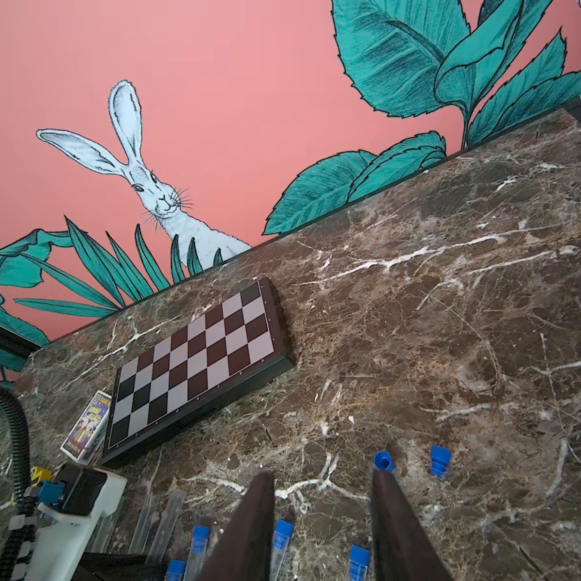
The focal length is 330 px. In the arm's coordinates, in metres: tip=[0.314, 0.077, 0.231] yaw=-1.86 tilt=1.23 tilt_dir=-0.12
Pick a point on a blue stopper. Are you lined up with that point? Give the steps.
Blue stopper: pixel (382, 458)
Going straight down, the gripper lands at: (443, 561)
Error right in the picture ≈ -0.034 m
Error up in the picture ≈ 0.069 m
Picture right, in the arm's axes = (cos(yaw), sin(yaw)) = (cos(-1.86), sin(-1.86)) = (-0.285, -0.958)
Picture up, in the arm's axes = (-sin(yaw), cos(yaw)) = (0.958, -0.285)
Move = error right × picture right + error up × picture up = -0.034 × (-0.285, -0.958) + 0.069 × (0.958, -0.285) = (0.076, 0.013) m
New position = tip + move = (0.314, 0.077) + (0.076, 0.013) = (0.390, 0.090) m
Length of the move = √(0.076² + 0.013²) = 0.077 m
Lined up (within 0.02 m)? 0.077 ≥ 0.02, so no
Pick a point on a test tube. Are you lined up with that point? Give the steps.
Test tube: pixel (285, 529)
Going straight down, the gripper lands at: (443, 561)
Error right in the picture ≈ -0.132 m
Error up in the picture ≈ 0.025 m
Picture right, in the arm's axes = (cos(yaw), sin(yaw)) = (cos(-1.86), sin(-1.86)) = (-0.285, -0.958)
Picture up, in the arm's axes = (-sin(yaw), cos(yaw)) = (0.958, -0.285)
Move = error right × picture right + error up × picture up = -0.132 × (-0.285, -0.958) + 0.025 × (0.958, -0.285) = (0.062, 0.119) m
New position = tip + move = (0.314, 0.077) + (0.062, 0.119) = (0.376, 0.196) m
Length of the move = √(0.062² + 0.119²) = 0.134 m
Lined up (within 0.02 m)? 0.134 ≥ 0.02, so no
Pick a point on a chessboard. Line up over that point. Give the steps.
Chessboard: pixel (227, 354)
Going straight down, the gripper lands at: (443, 561)
Error right in the picture ≈ -0.218 m
Error up in the picture ≈ 0.205 m
Picture right, in the arm's axes = (cos(yaw), sin(yaw)) = (cos(-1.86), sin(-1.86)) = (-0.285, -0.958)
Picture up, in the arm's axes = (-sin(yaw), cos(yaw)) = (0.958, -0.285)
Move = error right × picture right + error up × picture up = -0.218 × (-0.285, -0.958) + 0.205 × (0.958, -0.285) = (0.259, 0.150) m
New position = tip + move = (0.314, 0.077) + (0.259, 0.150) = (0.573, 0.227) m
Length of the move = √(0.259² + 0.150²) = 0.299 m
Lined up to begin with (within 0.02 m)? 0.299 ≥ 0.02, so no
